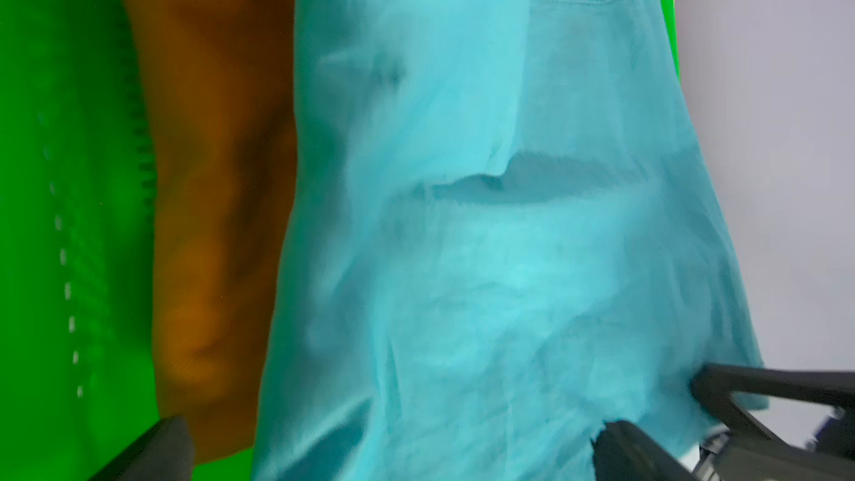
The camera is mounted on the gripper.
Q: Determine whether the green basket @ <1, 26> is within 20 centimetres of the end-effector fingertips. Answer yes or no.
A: Yes.
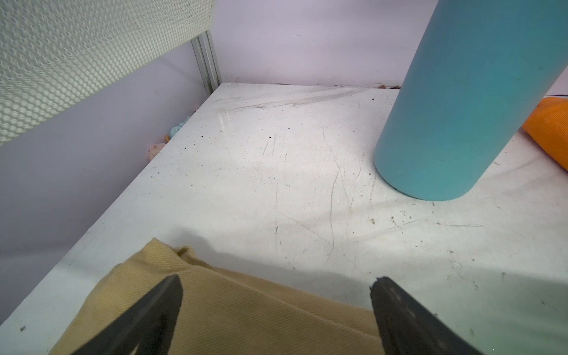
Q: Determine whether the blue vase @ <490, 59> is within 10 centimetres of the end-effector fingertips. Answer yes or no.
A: No.
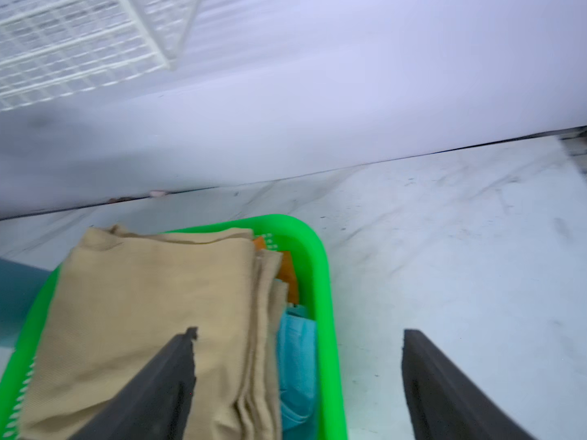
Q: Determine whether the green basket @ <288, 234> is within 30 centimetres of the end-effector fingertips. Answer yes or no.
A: Yes.
